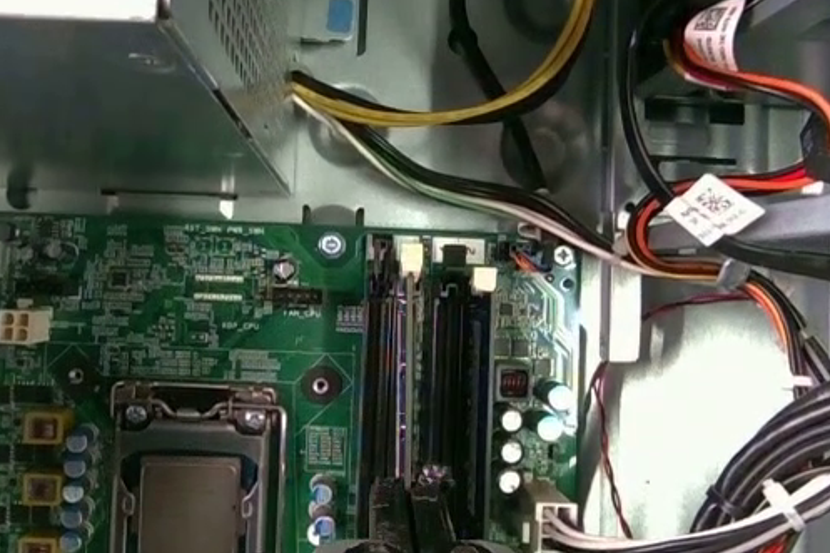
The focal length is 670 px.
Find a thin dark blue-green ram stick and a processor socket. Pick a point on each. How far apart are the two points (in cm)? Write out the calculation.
Thin dark blue-green ram stick: at (415, 373), depth ≈ 20.1 cm
Processor socket: at (191, 505), depth ≈ 19.6 cm
Difference across the image ≈ 7.7 cm
Depth difference = 20.1 - 19.6 = 0.5 cm
Distance = √(difference across the image² + depth difference²) = √(7.7² + 0.5²) = 7.7 cm
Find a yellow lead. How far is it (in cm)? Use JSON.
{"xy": [570, 22], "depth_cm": 15.5}
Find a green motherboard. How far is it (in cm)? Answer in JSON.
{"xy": [201, 304], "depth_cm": 20.5}
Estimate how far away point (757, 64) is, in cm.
17.6
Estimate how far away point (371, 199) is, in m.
0.22
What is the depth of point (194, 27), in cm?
7.7
